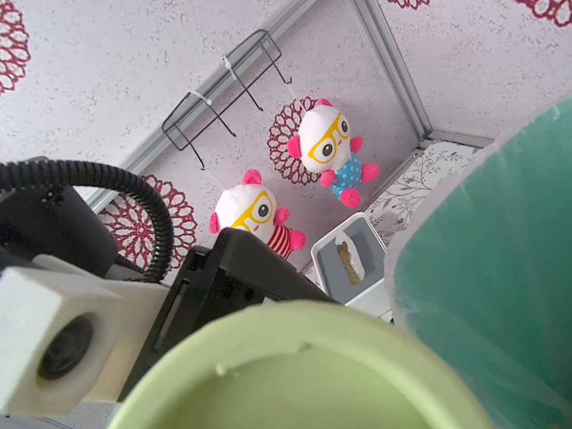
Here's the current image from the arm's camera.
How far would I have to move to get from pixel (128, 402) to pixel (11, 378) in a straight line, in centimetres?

about 4.7 cm

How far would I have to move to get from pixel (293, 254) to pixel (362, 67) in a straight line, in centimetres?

about 39.4 cm

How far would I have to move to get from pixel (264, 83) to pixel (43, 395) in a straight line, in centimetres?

about 65.6 cm

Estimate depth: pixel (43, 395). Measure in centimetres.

about 9.1 cm

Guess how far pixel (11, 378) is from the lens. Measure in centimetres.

about 8.4 cm

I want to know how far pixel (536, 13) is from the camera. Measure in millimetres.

about 455 mm

